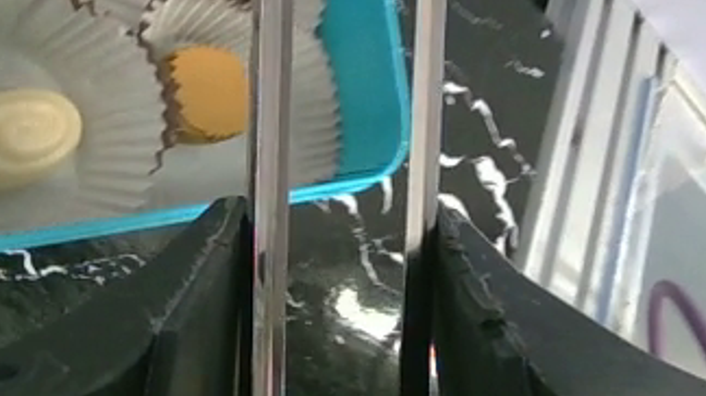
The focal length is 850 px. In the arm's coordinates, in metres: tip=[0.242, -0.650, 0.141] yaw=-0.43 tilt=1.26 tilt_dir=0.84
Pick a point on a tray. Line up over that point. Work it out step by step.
Tray: at (360, 35)
Going straight down, the gripper lands at: (50, 276)
Offset right in the picture ≈ 0.071 m
Offset up in the picture ≈ 0.077 m
Picture right, in the arm's axes = (cos(yaw), sin(yaw)) = (cos(-0.43), sin(-0.43)) = (0.909, -0.417)
Picture up, in the arm's axes = (-sin(yaw), cos(yaw)) = (0.417, 0.909)
Move = offset right · picture right + offset up · picture up = 0.071 · (0.909, -0.417) + 0.077 · (0.417, 0.909) = (0.097, 0.040) m
Goal = tip + move = (0.242, -0.650) + (0.097, 0.040) = (0.339, -0.610) m
Distance to move = √(0.097² + 0.040²) = 0.105 m
Lined up to begin with (within 0.02 m)? 0.105 ≥ 0.02, so no
